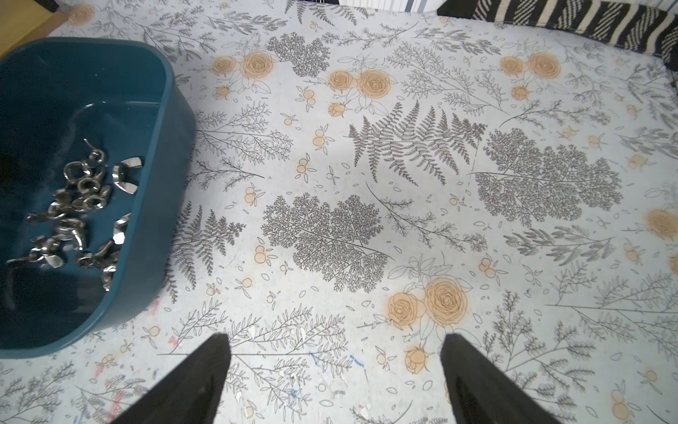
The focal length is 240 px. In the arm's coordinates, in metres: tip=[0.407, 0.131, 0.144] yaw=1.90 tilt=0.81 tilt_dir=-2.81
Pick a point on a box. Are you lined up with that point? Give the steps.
Box: pixel (160, 206)
Where the gripper would land, going straight down: (336, 324)
Error right in the image ≈ -0.151 m
Error up in the image ≈ 0.087 m
Image right, in the arm's axes = (cos(yaw), sin(yaw)) = (cos(1.90), sin(1.90)) = (-0.323, 0.946)
Image up, in the arm's axes = (-sin(yaw), cos(yaw)) = (-0.946, -0.323)
Move = error right * image right + error up * image up = -0.151 * (-0.323, 0.946) + 0.087 * (-0.946, -0.323) = (-0.034, -0.171) m
New position = tip + move = (0.407, 0.131) + (-0.034, -0.171) = (0.373, -0.040) m
Distance to move = sqrt((-0.034)^2 + (-0.171)^2) = 0.174 m
Lined up (within 0.02 m)? 0.174 >= 0.02, so no
